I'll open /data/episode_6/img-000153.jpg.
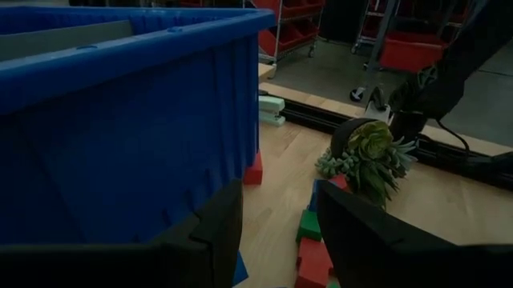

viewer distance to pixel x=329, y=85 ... 2696 mm
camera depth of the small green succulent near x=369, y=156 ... 385 mm
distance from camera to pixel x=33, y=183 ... 123 mm
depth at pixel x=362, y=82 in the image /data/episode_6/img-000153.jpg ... 2766 mm
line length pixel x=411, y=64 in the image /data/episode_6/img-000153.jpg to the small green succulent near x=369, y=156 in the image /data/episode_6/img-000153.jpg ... 2026 mm
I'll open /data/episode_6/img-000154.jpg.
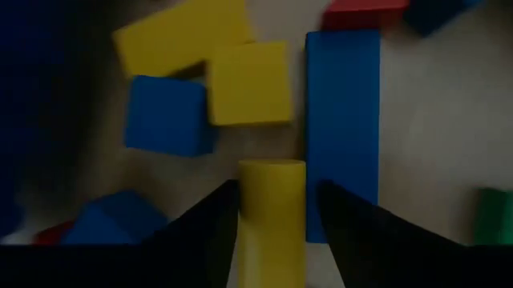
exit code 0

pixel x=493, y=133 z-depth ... 107 mm
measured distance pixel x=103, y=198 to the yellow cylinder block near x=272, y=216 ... 73 mm
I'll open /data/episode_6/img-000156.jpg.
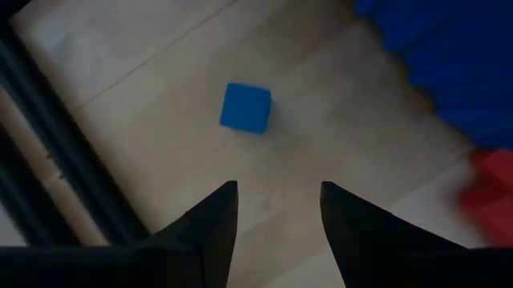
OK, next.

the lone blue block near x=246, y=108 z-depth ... 162 mm
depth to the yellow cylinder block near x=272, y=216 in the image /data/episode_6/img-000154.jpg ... 96 mm
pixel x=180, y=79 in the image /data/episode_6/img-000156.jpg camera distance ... 195 mm
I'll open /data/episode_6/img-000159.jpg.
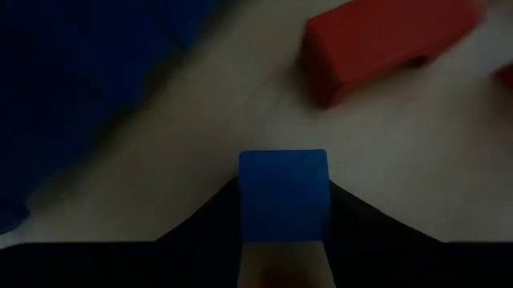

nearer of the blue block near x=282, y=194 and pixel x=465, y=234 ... the blue block near x=282, y=194
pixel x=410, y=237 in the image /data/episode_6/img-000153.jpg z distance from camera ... 61 mm
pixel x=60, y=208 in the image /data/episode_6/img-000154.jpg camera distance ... 137 mm
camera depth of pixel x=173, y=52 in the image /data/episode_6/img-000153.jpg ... 163 mm
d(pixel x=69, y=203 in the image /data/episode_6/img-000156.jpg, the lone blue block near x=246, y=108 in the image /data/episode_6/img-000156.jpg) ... 159 mm
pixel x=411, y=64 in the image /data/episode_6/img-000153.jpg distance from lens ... 2003 mm
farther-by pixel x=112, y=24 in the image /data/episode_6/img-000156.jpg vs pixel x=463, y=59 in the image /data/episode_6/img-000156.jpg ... 62 mm
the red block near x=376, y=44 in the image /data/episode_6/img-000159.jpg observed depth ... 97 mm
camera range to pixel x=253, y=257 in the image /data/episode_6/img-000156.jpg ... 197 mm
